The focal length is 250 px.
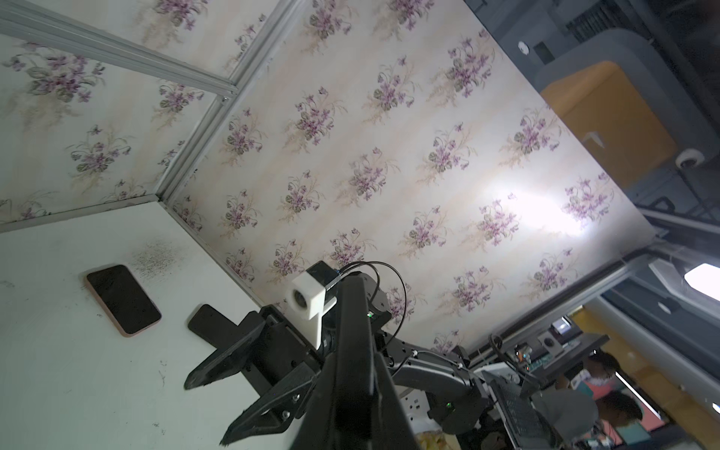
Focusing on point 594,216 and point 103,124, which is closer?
point 103,124

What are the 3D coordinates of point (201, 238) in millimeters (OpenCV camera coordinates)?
(-525, 51, 862)

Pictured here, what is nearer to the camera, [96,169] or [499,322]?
[96,169]

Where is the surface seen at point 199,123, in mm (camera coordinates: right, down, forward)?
(-453, -268, 731)

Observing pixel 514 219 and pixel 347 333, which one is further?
pixel 514 219

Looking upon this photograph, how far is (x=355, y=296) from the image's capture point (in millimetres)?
88

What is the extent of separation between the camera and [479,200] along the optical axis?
2.331 ft

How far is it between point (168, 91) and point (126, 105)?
89 millimetres

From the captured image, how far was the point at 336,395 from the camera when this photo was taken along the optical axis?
68 millimetres

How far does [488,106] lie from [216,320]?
870 mm

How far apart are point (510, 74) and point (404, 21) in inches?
11.65

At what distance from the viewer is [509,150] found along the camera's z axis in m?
0.671

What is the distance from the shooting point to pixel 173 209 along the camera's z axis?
33.36 inches

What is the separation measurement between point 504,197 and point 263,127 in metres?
0.711

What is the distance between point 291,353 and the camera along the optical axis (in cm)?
26.4

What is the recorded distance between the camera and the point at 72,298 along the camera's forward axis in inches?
18.66

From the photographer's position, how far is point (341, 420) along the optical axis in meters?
0.065

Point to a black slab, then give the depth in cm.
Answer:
(213, 324), 63.3 cm
